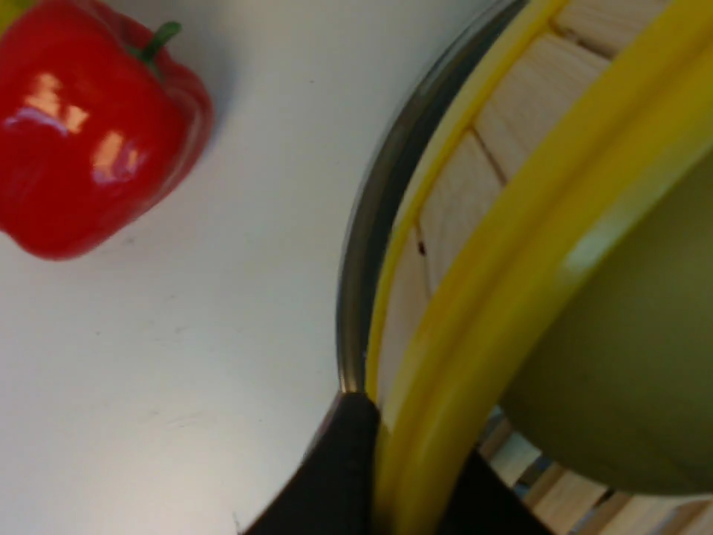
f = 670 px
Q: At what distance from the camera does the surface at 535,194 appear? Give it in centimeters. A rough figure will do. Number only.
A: 8
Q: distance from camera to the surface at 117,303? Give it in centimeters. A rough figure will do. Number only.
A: 27
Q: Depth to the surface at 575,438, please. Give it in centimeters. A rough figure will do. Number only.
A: 12
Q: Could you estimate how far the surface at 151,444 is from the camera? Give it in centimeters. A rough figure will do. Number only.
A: 28
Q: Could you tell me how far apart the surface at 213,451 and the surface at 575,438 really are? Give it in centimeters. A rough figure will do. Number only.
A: 19
